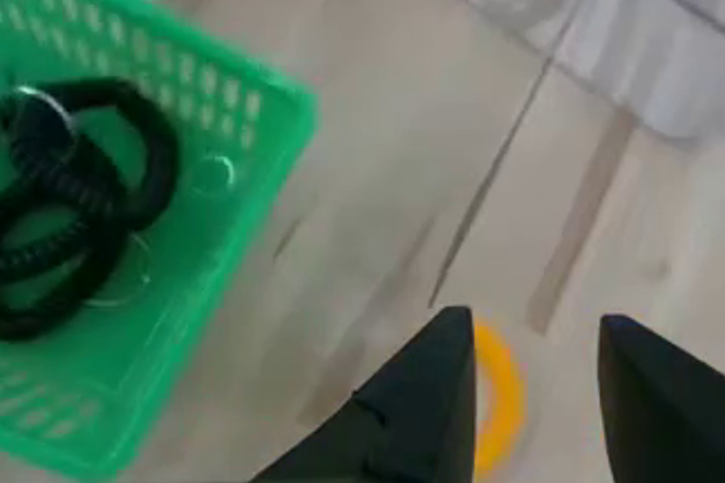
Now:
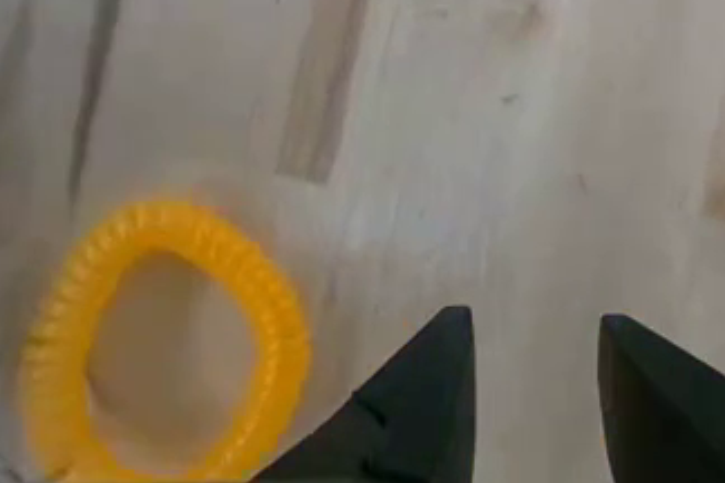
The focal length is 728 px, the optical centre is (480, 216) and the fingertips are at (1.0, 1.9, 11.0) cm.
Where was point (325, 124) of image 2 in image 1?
[550, 304]
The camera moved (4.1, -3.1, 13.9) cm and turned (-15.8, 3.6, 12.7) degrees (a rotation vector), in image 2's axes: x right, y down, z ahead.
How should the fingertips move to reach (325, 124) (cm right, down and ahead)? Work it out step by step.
In image 1: (550, 304)
Lens distortion: small
With the camera's turn undone = (550, 304) rotated by (15.8, -3.6, -12.7) degrees = (500, 91)
Disparity in x = 500 - 325 = 175 px
Pixels from centre = 500 - 480 = 20 px
Depth = (focal length * move right - pixels from centre * move ahead) / disparity = (728 * 4.1 - 20 * 13.9) / 175 = (2984.8 - 278) / 175 = 2706.8 / 175 = 15.5 cm
Right of the camera = (x - centre x) * depth / focal length = (325 - 480) * 15.5 / 728 = -3.3 cm
Down from the camera = (y - centre y) * depth / focal length = (124 - 216) * 15.5 / 728 = -2.0 cm
Offset = (right, down, depth) - fingertips = (-3.3, -2.0, 15.5) - (1.0, 1.9, 11.0) = (-4.3, -3.9, 4.5) cm
Between the fingers? no
